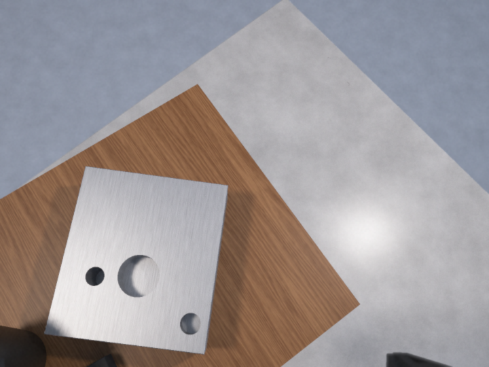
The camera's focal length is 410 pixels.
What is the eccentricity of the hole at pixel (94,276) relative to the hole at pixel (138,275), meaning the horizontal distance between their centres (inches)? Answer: 1.5
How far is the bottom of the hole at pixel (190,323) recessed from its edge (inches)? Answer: 0.8
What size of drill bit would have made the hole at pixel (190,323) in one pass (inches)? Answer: 0.7
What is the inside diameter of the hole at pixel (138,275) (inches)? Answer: 1.5
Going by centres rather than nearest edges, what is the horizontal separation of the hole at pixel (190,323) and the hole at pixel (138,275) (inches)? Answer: 2.5
